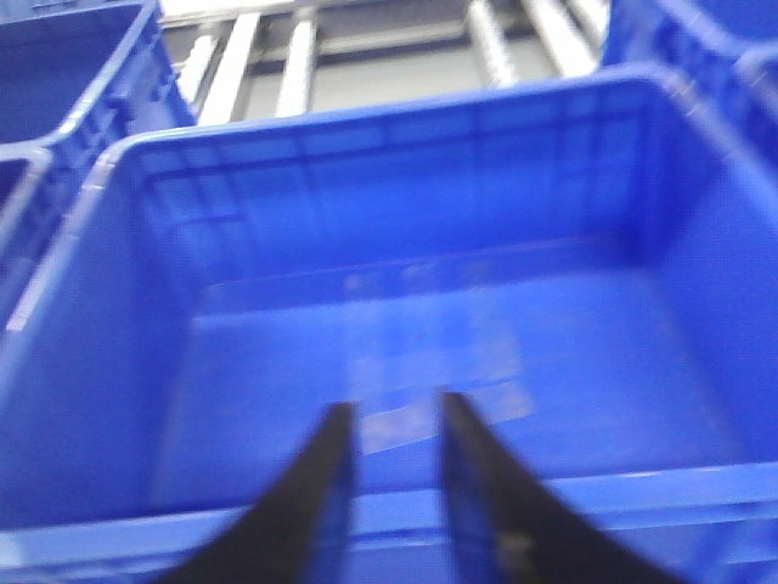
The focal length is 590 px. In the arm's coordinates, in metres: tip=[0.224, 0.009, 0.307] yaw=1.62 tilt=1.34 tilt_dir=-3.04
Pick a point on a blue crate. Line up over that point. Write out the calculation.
Blue crate: pixel (528, 250)
Spot straight below the gripper: (420, 504)
Gap right in the picture: about 0.079 m
Gap up in the picture: about 0.370 m
Picture right, in the arm's axes = (cos(yaw), sin(yaw)) = (cos(1.62), sin(1.62)) = (-0.049, 0.999)
Picture up, in the arm's axes = (-sin(yaw), cos(yaw)) = (-0.999, -0.049)
Move = gap right * picture right + gap up * picture up = 0.079 * (-0.049, 0.999) + 0.370 * (-0.999, -0.049) = (-0.374, 0.061) m
Goal = tip + move = (0.224, 0.009) + (-0.374, 0.061) = (-0.150, 0.070) m
Length of the move = sqrt((-0.374)^2 + 0.061^2) = 0.379 m
Lined up already (within 0.02 m)? 0.379 >= 0.02, so no
